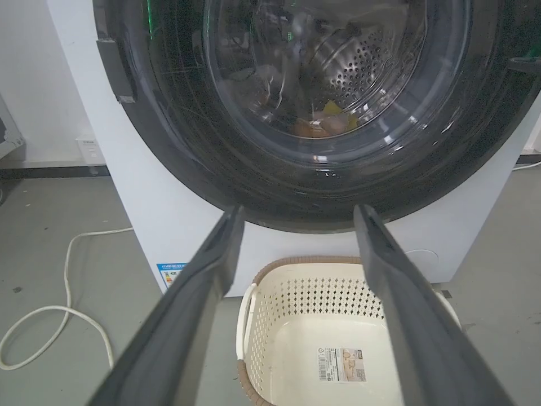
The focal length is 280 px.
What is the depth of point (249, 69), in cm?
34.6
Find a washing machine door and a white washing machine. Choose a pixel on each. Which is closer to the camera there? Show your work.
Washing machine door: pixel (180, 140), depth ≈ 33.0 cm
White washing machine: pixel (169, 213), depth ≈ 42.7 cm
Compare the depths: 33.0 < 42.7
Closer to the camera: washing machine door
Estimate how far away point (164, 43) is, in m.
0.28
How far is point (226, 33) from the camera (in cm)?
31.4
